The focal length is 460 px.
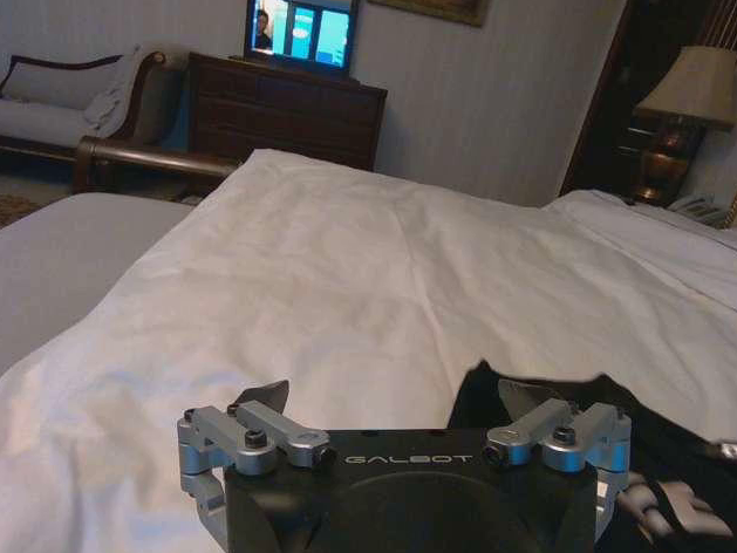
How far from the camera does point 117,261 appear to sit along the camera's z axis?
39.16 inches

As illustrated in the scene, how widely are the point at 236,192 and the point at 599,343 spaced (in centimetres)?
78.8

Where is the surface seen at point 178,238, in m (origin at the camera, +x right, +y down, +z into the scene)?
(-0.315, -0.063, 0.768)

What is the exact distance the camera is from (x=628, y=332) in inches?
27.38

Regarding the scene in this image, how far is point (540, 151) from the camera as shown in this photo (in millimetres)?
3495

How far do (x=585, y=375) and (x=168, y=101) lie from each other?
2.921 m

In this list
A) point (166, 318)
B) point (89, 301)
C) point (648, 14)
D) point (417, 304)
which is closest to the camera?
point (166, 318)

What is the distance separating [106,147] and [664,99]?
2.346 m

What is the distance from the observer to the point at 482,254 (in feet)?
2.986

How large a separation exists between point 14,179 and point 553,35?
3.551 m

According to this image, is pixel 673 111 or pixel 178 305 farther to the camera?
pixel 673 111

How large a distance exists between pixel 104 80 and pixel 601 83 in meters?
3.341

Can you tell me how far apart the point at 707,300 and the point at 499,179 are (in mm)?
2741

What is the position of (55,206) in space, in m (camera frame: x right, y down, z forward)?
(-0.838, -0.187, 1.233)

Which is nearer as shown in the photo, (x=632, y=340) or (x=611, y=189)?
(x=632, y=340)

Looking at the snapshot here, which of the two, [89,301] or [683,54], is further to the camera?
[683,54]

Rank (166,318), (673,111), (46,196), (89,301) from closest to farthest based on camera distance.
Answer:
(166,318), (89,301), (673,111), (46,196)

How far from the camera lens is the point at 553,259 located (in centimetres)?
99.5

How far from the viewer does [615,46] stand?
123.63 inches

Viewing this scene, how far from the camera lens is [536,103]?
336.0 cm

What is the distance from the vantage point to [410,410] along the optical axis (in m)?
0.425

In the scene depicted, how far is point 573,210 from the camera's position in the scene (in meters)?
1.592

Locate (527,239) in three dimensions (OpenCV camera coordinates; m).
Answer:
(0.374, -0.086, 1.083)
